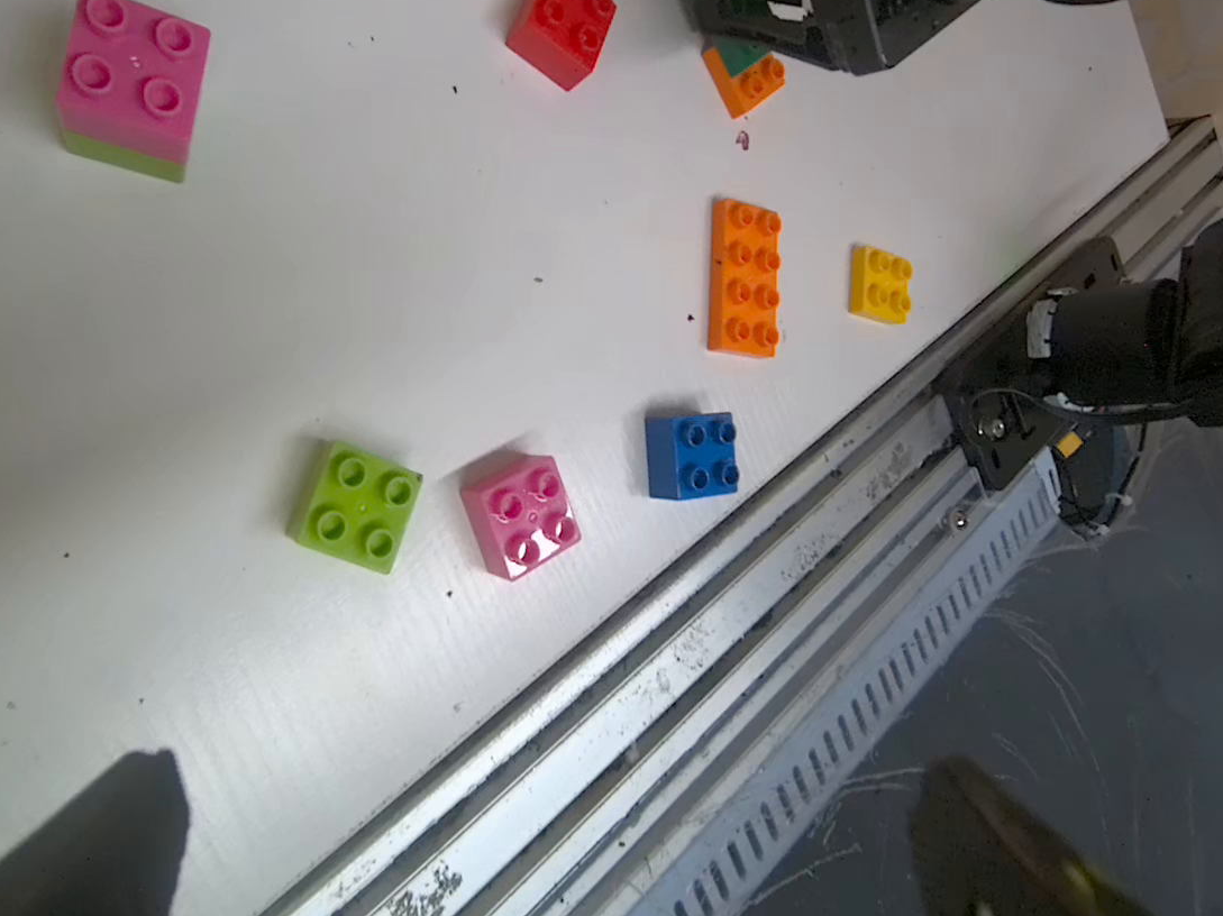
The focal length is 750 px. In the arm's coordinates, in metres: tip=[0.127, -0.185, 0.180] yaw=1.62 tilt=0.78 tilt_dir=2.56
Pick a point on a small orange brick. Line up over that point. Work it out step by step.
Small orange brick: at (742, 236)
Going straight down, the gripper lands at: (280, 603)
Offset right in the picture ≈ 0.187 m
Offset up in the picture ≈ 0.136 m
Picture right, in the arm's axes = (cos(yaw), sin(yaw)) = (cos(1.62), sin(1.62)) = (-0.049, 0.999)
Picture up, in the arm's axes = (-sin(yaw), cos(yaw)) = (-0.999, -0.049)
Move = offset right · picture right + offset up · picture up = 0.187 · (-0.049, 0.999) + 0.136 · (-0.999, -0.049) = (-0.145, 0.180) m
Target = tip + move = (0.127, -0.185) + (-0.145, 0.180) = (-0.018, -0.005) m
Distance to move = √((-0.145)² + 0.180²) = 0.231 m
Lined up already (within 0.02 m)? 0.231 ≥ 0.02, so no
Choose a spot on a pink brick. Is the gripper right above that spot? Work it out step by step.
Pink brick: at (136, 57)
Going straight down, the gripper lands at: (280, 603)
Offset right in the picture ≈ -0.050 m
Offset up in the picture ≈ 0.141 m
Picture right, in the arm's axes = (cos(yaw), sin(yaw)) = (cos(1.62), sin(1.62)) = (-0.049, 0.999)
Picture up, in the arm's axes = (-sin(yaw), cos(yaw)) = (-0.999, -0.049)
Move = offset right · picture right + offset up · picture up = -0.050 · (-0.049, 0.999) + 0.141 · (-0.999, -0.049) = (-0.138, -0.057) m
Target = tip + move = (0.127, -0.185) + (-0.138, -0.057) = (-0.011, -0.242) m
Distance to move = √((-0.138)² + (-0.057)²) = 0.149 m
Lined up (within 0.02 m)? 0.149 ≥ 0.02, so no
